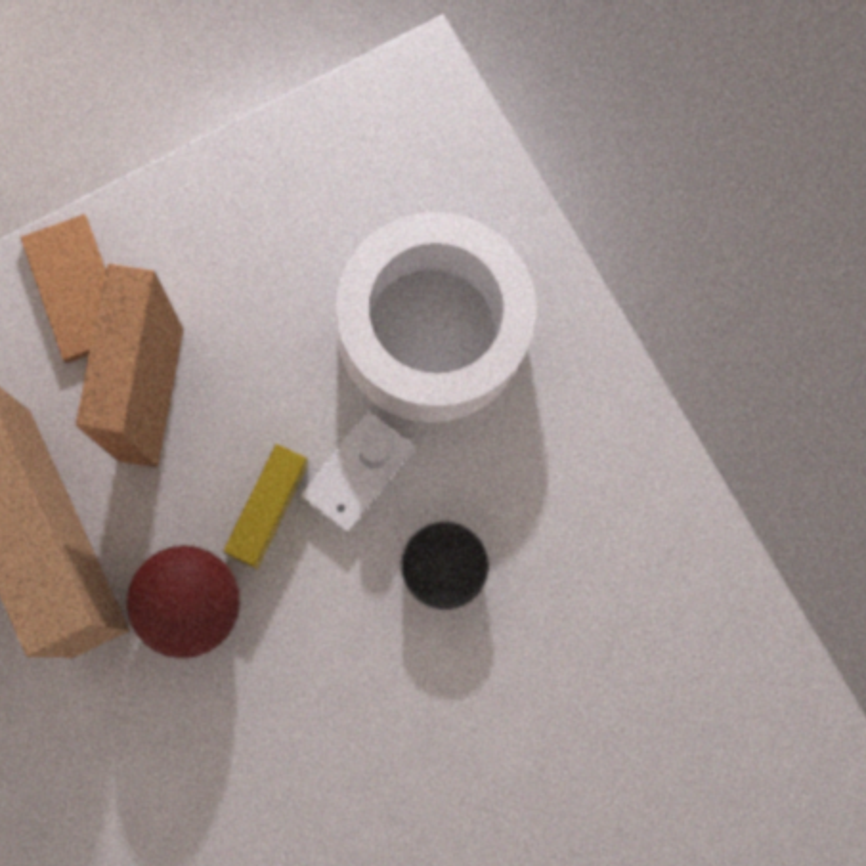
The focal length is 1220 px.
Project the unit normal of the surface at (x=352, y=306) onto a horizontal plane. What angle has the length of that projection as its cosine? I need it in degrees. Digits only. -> 90
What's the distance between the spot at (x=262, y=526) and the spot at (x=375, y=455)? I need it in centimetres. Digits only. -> 7.5
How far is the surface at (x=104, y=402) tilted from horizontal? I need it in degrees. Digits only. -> 0
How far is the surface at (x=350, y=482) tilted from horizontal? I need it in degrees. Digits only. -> 0
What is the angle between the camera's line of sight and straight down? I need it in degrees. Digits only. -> 11
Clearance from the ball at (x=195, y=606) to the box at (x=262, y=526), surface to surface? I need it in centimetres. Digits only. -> 0.4
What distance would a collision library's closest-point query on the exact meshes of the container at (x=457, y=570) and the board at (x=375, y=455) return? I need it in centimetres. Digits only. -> 3.1
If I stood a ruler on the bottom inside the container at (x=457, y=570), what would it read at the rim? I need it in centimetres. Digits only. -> 1.9
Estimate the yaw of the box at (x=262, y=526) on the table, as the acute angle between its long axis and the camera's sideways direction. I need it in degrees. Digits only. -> 65
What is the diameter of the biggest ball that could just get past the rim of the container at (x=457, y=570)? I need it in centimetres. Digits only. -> 4.7
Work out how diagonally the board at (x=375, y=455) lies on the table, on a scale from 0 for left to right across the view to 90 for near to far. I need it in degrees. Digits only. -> 52
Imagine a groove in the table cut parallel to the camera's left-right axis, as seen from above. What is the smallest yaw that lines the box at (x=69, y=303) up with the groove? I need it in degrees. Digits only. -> 69
